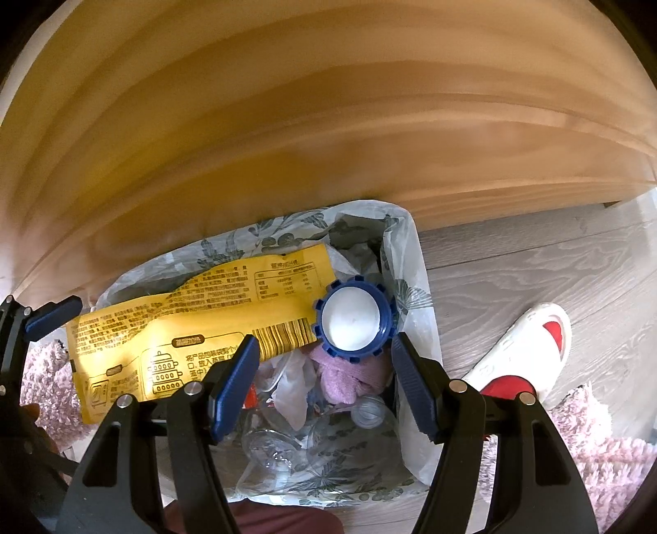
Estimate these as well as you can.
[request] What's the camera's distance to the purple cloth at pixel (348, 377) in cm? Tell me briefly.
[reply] The distance between the lens and the purple cloth at pixel (348, 377) is 15.7 centimetres.
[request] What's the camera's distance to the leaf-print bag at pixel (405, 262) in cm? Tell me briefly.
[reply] The distance between the lens and the leaf-print bag at pixel (405, 262) is 12.9 centimetres.
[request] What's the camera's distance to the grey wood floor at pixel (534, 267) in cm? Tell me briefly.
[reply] The distance between the lens and the grey wood floor at pixel (534, 267) is 29.0 centimetres.
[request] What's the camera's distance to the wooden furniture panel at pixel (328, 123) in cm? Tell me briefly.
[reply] The distance between the lens and the wooden furniture panel at pixel (328, 123) is 7.5 centimetres.
